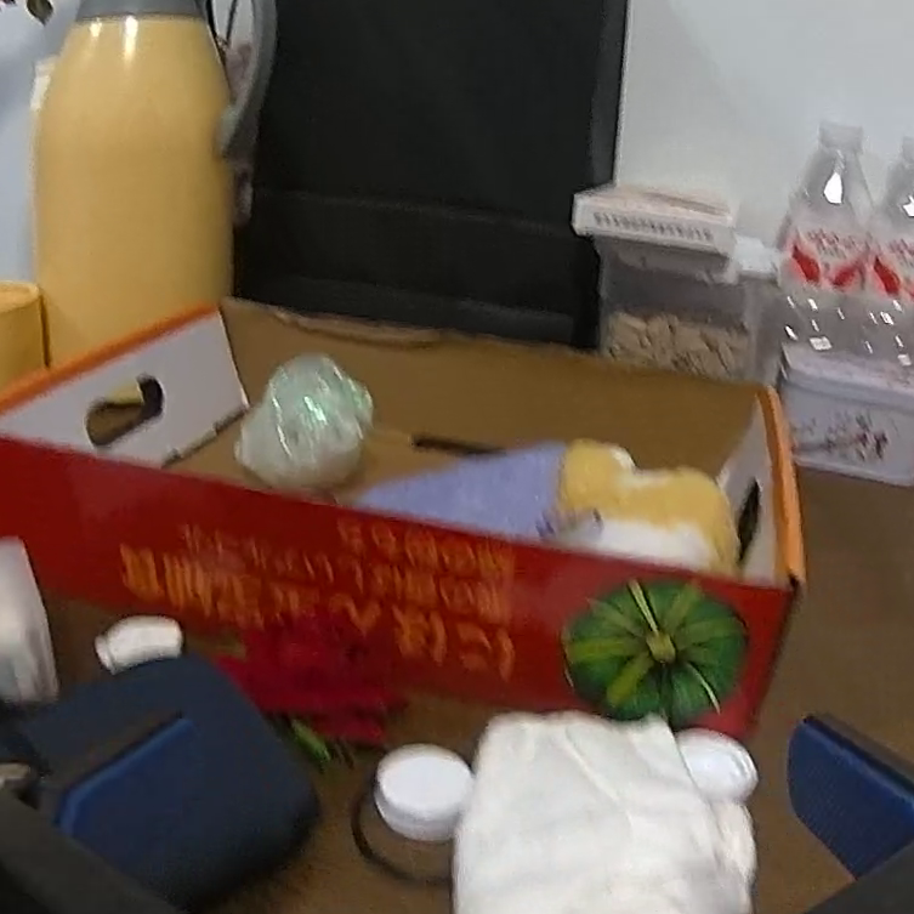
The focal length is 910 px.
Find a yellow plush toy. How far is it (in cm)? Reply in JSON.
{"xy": [660, 515], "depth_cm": 34.2}
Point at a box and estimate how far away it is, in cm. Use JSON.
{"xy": [141, 521], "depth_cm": 31.5}
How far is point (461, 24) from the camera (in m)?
0.552
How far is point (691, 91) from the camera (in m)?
0.628
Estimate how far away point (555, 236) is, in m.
0.582
